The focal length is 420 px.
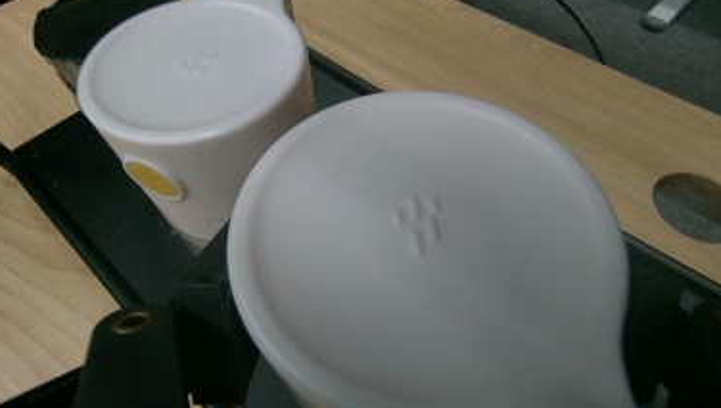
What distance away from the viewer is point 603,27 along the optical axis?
1328 mm

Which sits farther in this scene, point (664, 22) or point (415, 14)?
point (664, 22)

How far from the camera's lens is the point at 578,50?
4.189ft

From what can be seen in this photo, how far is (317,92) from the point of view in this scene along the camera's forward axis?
28.8 cm

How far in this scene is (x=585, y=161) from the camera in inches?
10.47

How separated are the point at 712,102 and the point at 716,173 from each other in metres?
1.187

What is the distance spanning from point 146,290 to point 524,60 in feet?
0.995

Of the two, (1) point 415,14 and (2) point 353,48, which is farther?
(1) point 415,14

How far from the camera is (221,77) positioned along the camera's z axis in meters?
0.106

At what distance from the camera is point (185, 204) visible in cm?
11.4

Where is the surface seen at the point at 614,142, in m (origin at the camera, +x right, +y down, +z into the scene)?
(0.169, -0.041, 0.273)

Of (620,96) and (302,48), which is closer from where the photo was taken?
(302,48)

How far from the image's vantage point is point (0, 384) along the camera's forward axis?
203 millimetres

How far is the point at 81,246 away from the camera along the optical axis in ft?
0.730

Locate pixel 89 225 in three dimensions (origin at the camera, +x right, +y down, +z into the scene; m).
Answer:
(-0.154, 0.012, 0.235)

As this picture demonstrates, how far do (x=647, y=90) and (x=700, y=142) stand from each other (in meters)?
0.053

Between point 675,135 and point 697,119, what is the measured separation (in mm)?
24
